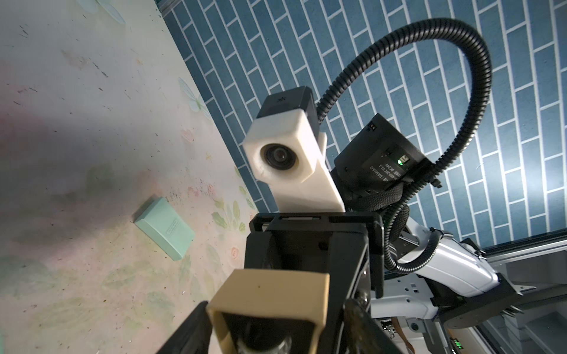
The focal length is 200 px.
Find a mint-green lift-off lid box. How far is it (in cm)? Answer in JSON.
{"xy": [160, 221], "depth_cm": 28.3}
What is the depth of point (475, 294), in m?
0.309
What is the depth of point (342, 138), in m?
0.586
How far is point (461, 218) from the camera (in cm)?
59.0
